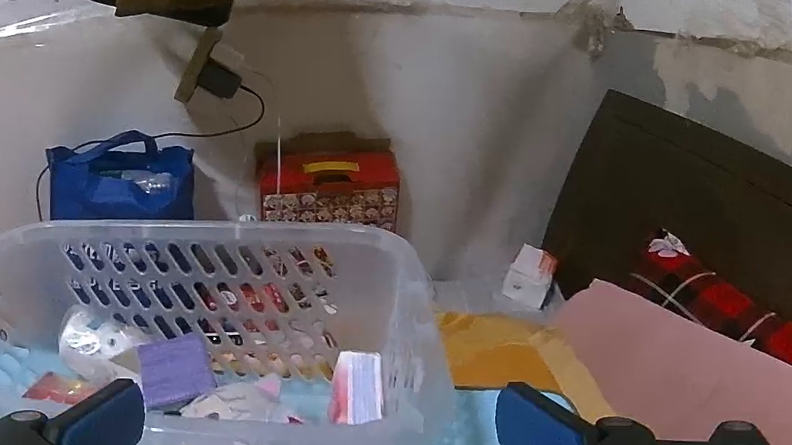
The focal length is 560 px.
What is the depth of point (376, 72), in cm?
97.5
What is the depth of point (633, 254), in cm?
89.0
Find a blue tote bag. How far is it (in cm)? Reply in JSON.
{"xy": [119, 185], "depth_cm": 83.3}
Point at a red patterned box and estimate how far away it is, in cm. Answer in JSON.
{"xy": [328, 187], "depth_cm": 99.6}
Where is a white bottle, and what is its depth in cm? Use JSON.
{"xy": [89, 341], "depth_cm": 34.5}
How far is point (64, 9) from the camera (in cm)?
79.8
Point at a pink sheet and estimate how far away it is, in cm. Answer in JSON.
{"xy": [738, 397], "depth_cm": 52.8}
